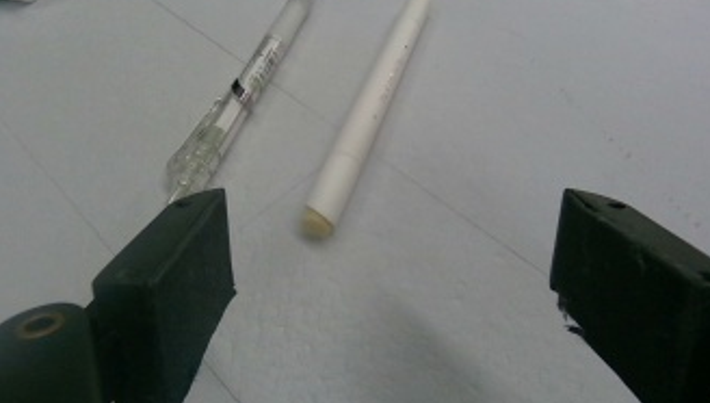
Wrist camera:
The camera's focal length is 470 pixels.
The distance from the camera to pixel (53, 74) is 0.204 m.
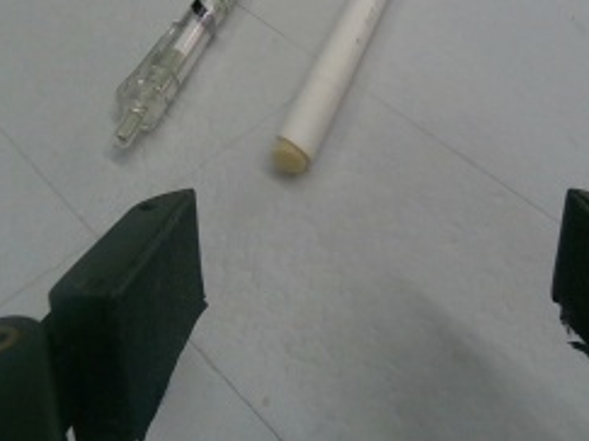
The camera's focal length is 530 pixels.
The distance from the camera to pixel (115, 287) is 0.069 m.
